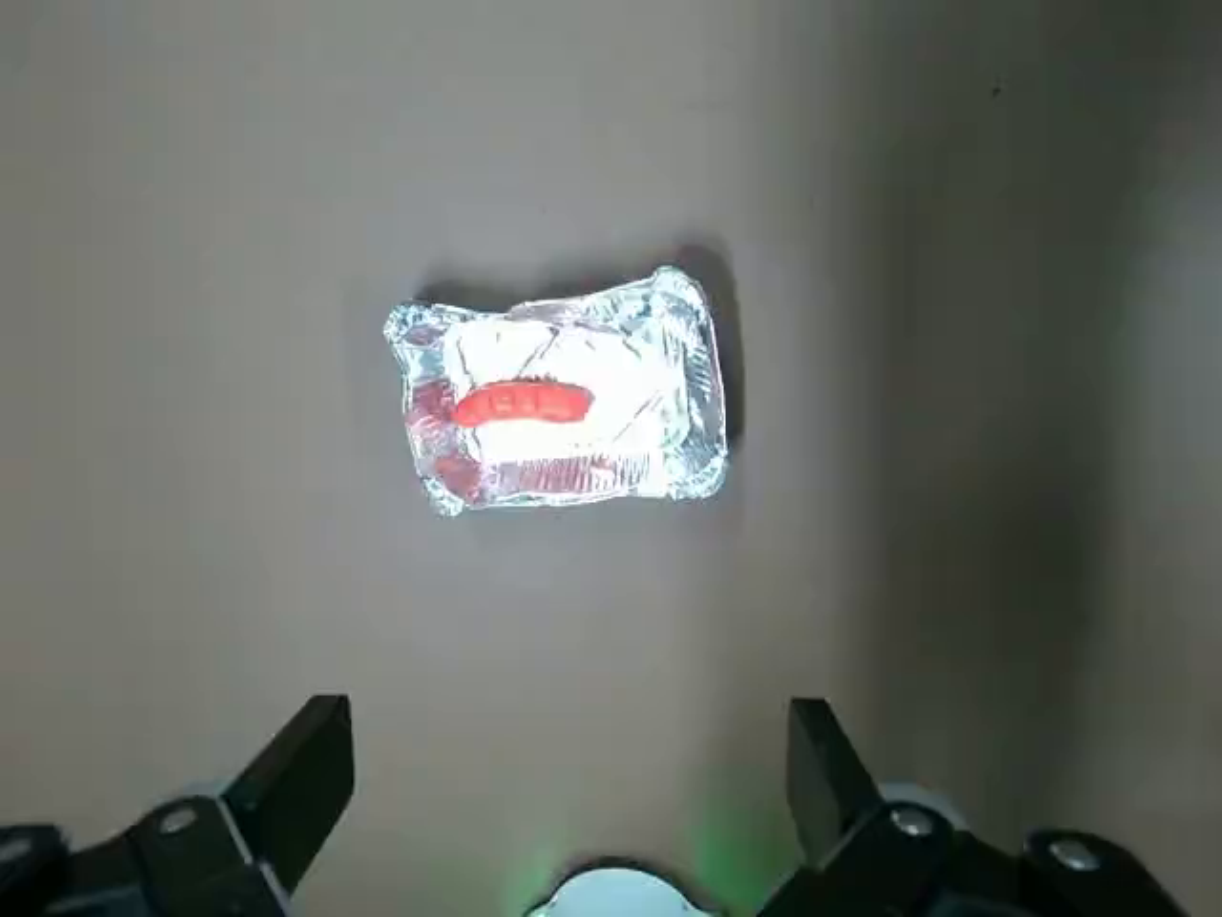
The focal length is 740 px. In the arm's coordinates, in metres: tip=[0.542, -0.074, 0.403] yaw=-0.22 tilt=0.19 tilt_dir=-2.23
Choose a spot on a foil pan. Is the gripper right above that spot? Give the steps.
Foil pan: at (583, 400)
Going straight down, the gripper lands at: (656, 377)
Offset right in the image ≈ -0.053 m
Offset up in the image ≈ -0.016 m
Image right, in the arm's axes = (cos(yaw), sin(yaw)) = (cos(-0.22), sin(-0.22)) = (0.976, -0.218)
Image up, in the arm's axes = (-sin(yaw), cos(yaw)) = (0.218, 0.976)
Move = offset right · image right + offset up · image up = -0.053 · (0.976, -0.218) + (-0.016) · (0.218, 0.976) = (-0.055, -0.004) m
New position = tip + move = (0.542, -0.074) + (-0.055, -0.004) = (0.487, -0.078) m
Distance to move = √((-0.055)² + (-0.004)²) = 0.055 m
Lined up (within 0.02 m)? 0.055 ≥ 0.02, so no
